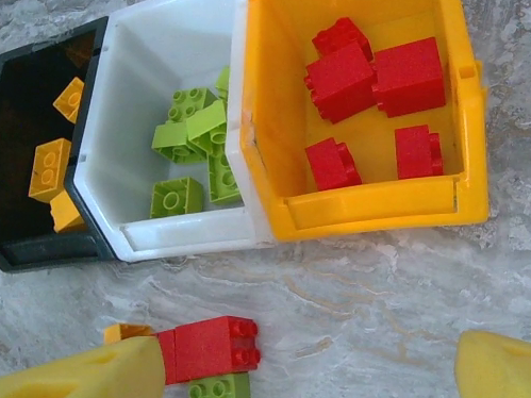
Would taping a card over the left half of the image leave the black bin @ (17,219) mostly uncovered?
no

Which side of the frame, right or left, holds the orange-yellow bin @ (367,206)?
right

